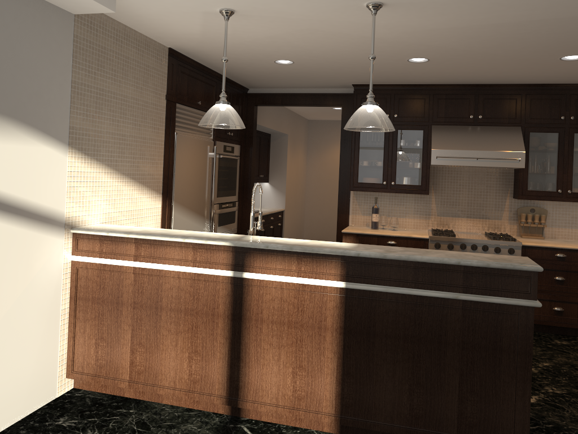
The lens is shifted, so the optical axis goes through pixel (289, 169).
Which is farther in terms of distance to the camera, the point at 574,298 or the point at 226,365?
the point at 574,298

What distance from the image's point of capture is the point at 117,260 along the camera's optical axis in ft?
10.6

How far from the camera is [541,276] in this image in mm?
5065

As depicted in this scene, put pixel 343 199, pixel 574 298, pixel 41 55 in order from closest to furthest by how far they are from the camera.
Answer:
pixel 41 55 < pixel 574 298 < pixel 343 199

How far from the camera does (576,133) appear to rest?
5.28 m

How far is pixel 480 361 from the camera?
267cm

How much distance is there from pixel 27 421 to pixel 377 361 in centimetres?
207

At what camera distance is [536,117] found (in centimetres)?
538

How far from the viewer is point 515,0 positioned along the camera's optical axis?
2935 mm

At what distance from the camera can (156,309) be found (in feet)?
10.4

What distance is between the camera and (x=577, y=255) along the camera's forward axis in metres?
4.98

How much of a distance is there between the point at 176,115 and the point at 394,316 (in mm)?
2860

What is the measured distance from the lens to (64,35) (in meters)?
3.16

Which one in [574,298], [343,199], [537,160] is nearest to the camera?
[574,298]

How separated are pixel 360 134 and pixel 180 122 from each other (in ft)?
7.08

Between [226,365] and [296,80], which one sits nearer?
[226,365]

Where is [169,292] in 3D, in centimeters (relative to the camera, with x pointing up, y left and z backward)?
(-77, 76, -314)

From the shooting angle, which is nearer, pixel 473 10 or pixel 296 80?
pixel 473 10

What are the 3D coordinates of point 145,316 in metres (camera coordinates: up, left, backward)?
(-0.93, 0.91, -3.17)

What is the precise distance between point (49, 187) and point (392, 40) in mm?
2686

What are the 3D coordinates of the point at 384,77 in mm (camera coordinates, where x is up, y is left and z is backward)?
(996, -1035, -5390)

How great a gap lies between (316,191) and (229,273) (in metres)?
6.92

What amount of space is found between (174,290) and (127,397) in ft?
2.72
